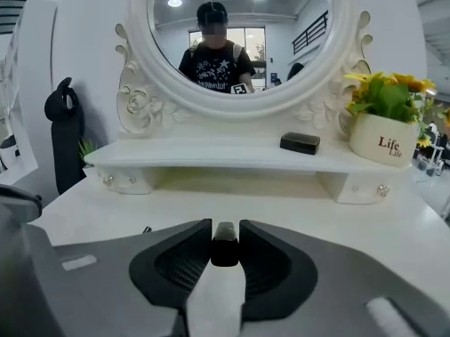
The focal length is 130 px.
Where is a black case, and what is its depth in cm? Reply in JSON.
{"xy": [299, 142], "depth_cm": 21.1}
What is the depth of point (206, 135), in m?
0.308
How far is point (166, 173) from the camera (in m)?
0.317
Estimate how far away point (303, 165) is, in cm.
18.0
